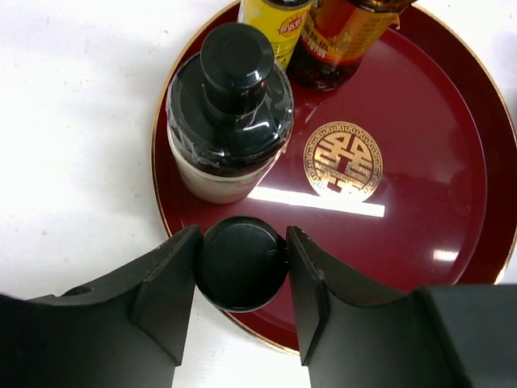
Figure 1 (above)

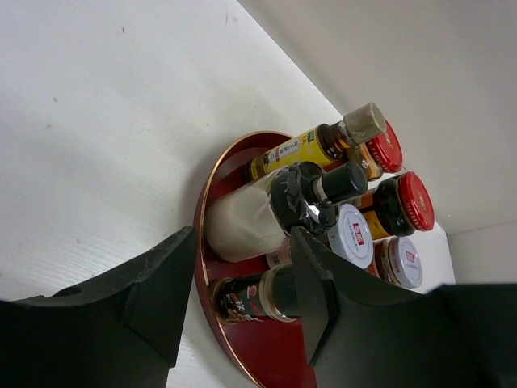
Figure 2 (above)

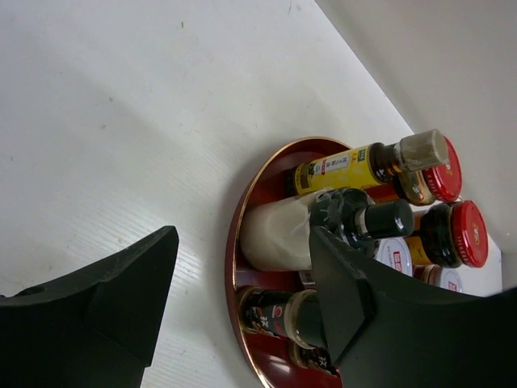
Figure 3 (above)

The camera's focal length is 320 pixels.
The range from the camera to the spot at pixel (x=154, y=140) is two hundred sixty-two millimetres.
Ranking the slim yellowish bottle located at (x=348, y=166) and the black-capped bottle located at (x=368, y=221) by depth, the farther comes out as the slim yellowish bottle.
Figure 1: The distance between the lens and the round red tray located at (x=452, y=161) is two hundred seventy-eight millimetres.
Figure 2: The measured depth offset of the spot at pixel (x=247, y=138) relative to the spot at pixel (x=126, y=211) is ninety-two millimetres.
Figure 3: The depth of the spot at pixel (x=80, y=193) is two hundred twenty-one millimetres.
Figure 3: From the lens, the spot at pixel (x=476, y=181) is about six hundred sixty-one millimetres away.
